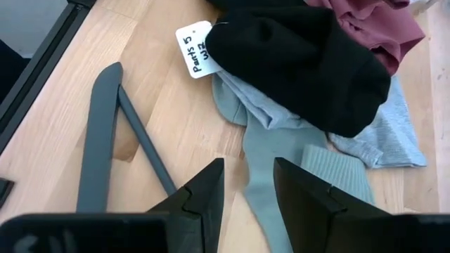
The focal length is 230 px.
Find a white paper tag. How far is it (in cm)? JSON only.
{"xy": [191, 34], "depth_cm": 21.5}
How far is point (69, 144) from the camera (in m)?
0.19
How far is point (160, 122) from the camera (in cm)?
20.9
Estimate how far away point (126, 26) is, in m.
0.23
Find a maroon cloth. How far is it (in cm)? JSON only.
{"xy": [382, 27], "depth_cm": 23.9}
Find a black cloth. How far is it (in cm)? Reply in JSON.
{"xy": [285, 48], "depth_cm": 17.3}
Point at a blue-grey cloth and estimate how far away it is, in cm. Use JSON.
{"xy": [297, 144], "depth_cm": 22.6}
